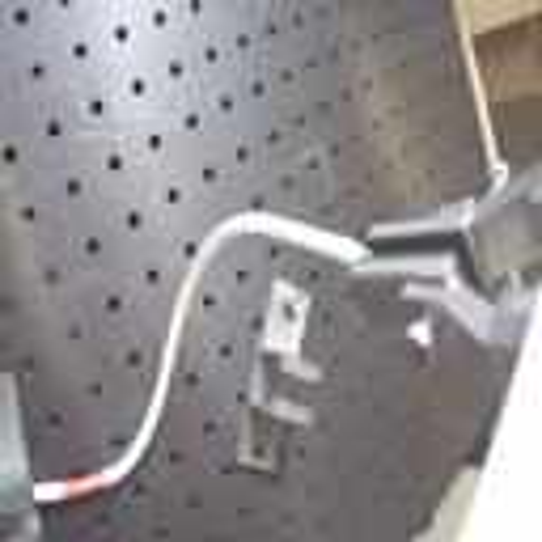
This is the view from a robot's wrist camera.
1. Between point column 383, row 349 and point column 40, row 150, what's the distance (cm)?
25.9 centimeters
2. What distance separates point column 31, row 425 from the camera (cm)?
19.4 centimeters
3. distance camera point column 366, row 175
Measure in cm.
32.6 centimeters
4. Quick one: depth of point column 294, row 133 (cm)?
28.9 centimeters
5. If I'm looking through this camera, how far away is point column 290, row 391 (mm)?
281 millimeters
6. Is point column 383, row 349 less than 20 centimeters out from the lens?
no
